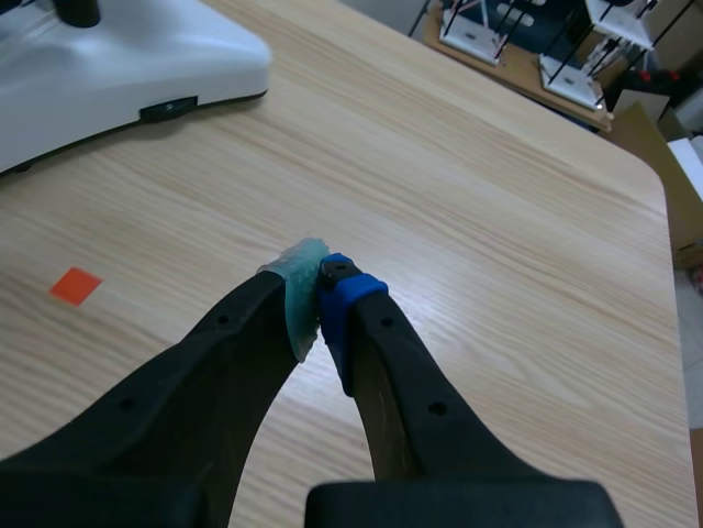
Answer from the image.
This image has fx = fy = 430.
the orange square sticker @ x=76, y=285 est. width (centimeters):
2.0
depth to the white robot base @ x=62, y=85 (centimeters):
24.4
